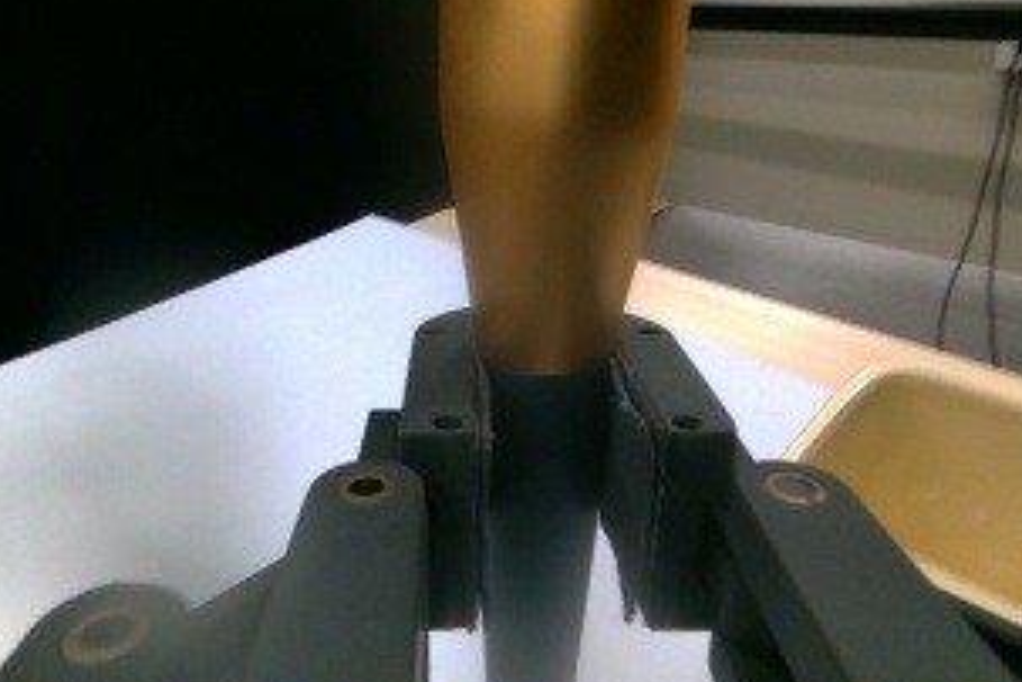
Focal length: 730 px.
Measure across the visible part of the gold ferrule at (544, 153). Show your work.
Actual size ≈ 2.3 cm
Edge pixels: (446, 150), (666, 158)
Size in pixels = √((666 - 446)² + (158 - 150)²) = 220 px
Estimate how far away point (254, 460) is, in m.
0.387
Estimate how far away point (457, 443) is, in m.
0.072
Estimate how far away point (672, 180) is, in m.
1.662
